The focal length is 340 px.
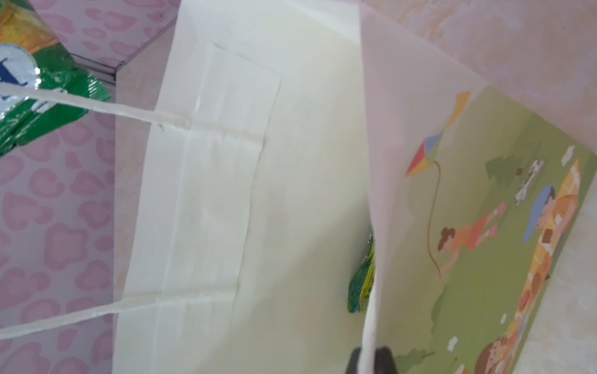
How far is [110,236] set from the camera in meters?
0.902

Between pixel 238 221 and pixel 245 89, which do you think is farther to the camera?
pixel 238 221

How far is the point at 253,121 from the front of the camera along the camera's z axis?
0.650 feet

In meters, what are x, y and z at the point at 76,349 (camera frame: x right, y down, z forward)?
(-0.437, 0.306, 0.821)

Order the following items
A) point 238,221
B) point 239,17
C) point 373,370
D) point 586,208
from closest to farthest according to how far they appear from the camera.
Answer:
point 373,370 < point 239,17 < point 238,221 < point 586,208

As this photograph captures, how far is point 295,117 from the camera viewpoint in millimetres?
204

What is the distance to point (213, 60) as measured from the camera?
0.579ft

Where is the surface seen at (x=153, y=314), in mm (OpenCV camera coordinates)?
(-73, 62, 203)

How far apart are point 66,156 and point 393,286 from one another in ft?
3.063

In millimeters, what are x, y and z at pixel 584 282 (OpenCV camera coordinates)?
(228, 72, 236)

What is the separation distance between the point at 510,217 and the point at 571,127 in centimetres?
16.2

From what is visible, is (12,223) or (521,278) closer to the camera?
(521,278)

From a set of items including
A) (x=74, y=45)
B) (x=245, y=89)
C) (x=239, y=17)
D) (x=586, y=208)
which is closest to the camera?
(x=239, y=17)

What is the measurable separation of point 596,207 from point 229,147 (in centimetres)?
27.7

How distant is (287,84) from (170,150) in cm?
6.9

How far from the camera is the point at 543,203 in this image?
187 mm

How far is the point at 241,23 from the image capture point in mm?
168

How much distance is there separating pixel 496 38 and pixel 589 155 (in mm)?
137

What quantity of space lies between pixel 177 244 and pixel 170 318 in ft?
0.124

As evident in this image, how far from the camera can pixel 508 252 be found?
0.169m

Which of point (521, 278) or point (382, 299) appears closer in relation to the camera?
point (382, 299)

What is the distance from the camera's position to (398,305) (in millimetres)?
105

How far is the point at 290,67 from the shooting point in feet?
0.614
